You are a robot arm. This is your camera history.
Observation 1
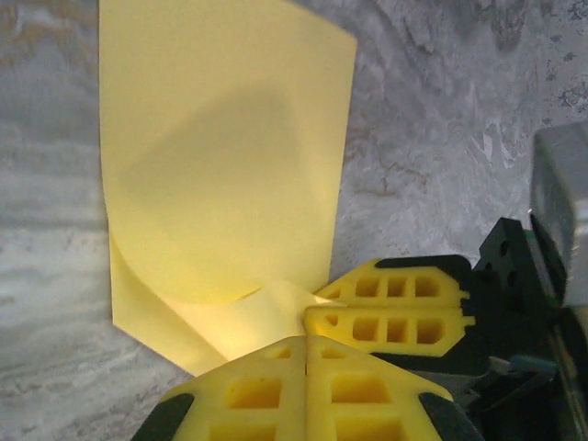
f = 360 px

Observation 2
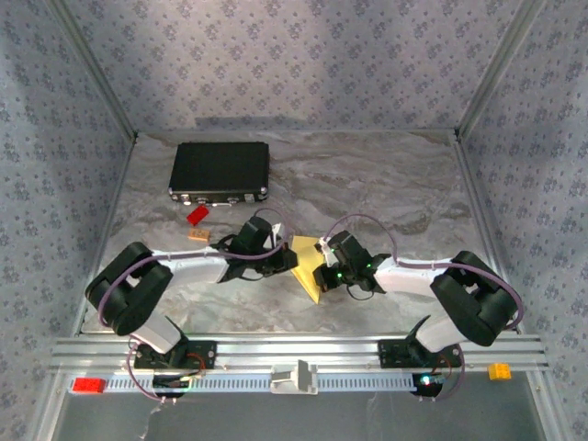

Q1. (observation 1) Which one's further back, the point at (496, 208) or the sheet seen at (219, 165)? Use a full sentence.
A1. From the camera's viewpoint, the farther of the point at (496, 208) and the sheet seen at (219, 165) is the point at (496, 208).

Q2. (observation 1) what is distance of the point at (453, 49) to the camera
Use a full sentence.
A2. From the look of it, the point at (453, 49) is 25 centimeters from the camera.

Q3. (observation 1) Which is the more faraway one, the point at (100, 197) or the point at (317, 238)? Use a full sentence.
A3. Of the point at (100, 197) and the point at (317, 238), the more distant from the viewpoint is the point at (317, 238).

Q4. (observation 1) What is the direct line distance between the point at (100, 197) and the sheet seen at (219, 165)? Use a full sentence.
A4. distance from the point at (100, 197) to the sheet seen at (219, 165) is roughly 4 centimeters

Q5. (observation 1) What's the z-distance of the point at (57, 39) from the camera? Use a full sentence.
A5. From the look of it, the point at (57, 39) is 8 centimeters from the camera.

